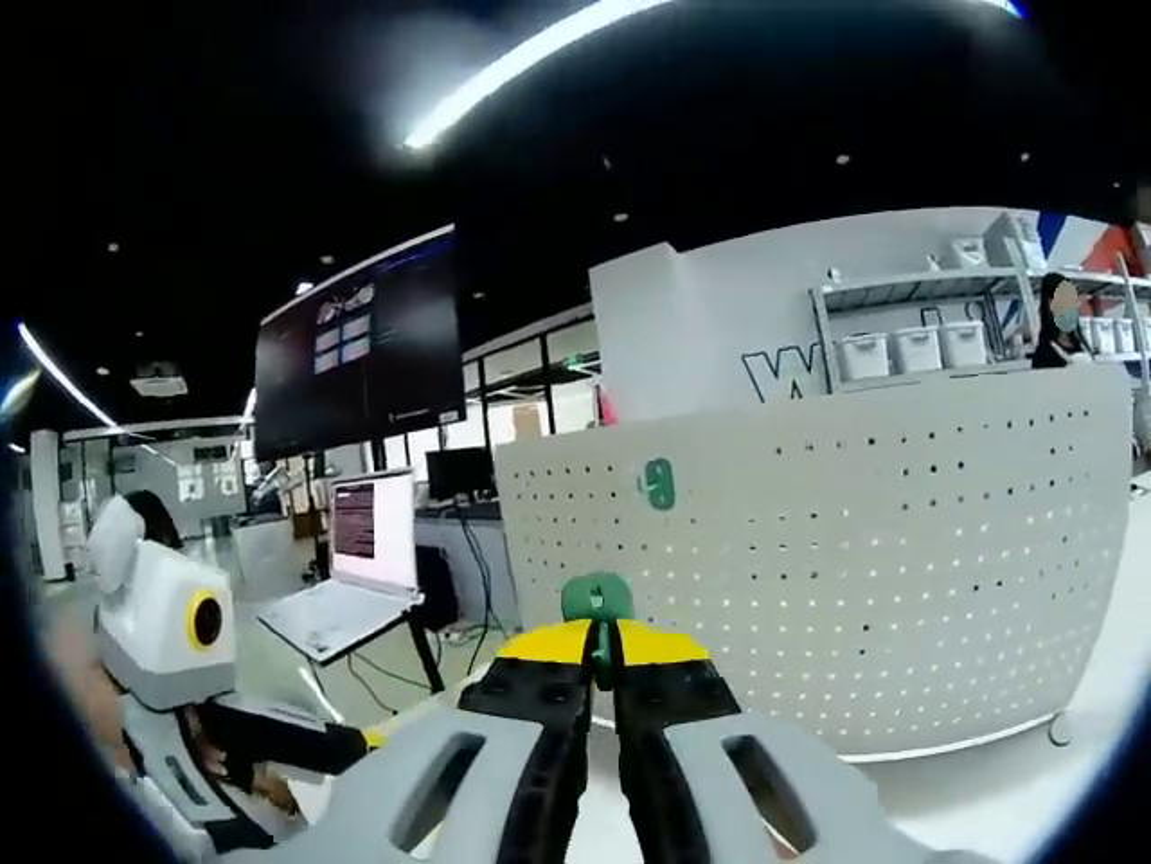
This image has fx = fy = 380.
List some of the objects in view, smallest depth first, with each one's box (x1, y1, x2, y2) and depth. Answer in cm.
- large black monitor: [254, 229, 466, 461], 57.0 cm
- white laptop: [257, 468, 423, 664], 64.8 cm
- white storage bin: [840, 333, 890, 382], 168.9 cm
- small black monitor: [426, 446, 496, 500], 283.5 cm

